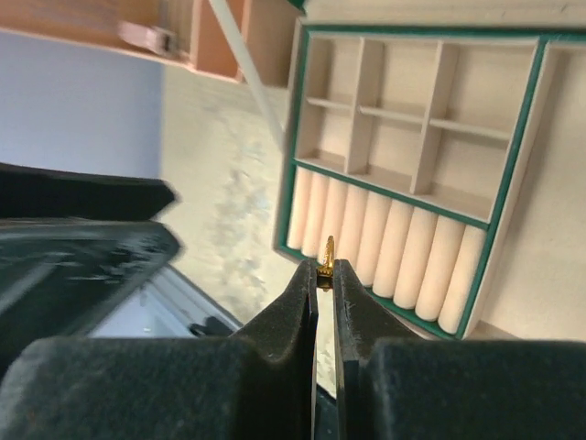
Depth to point x=153, y=87, please. Use cm. Answer in JSON. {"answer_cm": 55.3}
Please compare point x=70, y=270 and point x=575, y=104 and say which is nearer to the camera. Answer in JSON. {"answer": "point x=70, y=270"}
What's the camera depth reading for point x=508, y=46? Use cm. Answer in JSON. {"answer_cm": 17.0}
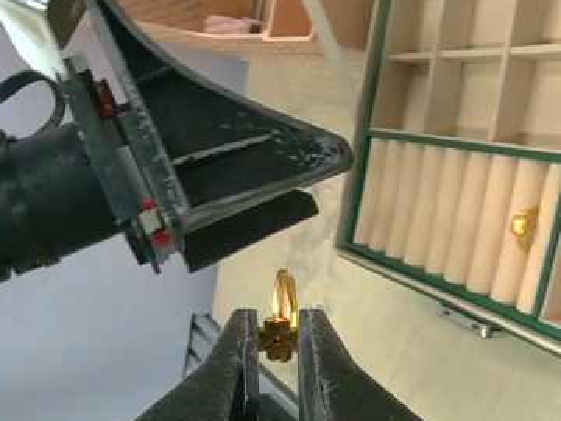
Depth to point x=460, y=166, please. Use cm. Answer in JSON. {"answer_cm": 31.9}
Please compare point x=440, y=284 and point x=284, y=38 and say which is nearer to the camera. Answer in JSON. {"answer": "point x=440, y=284"}
What's the camera depth reading for point x=310, y=362? Use cm. Answer in JSON. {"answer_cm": 10.8}
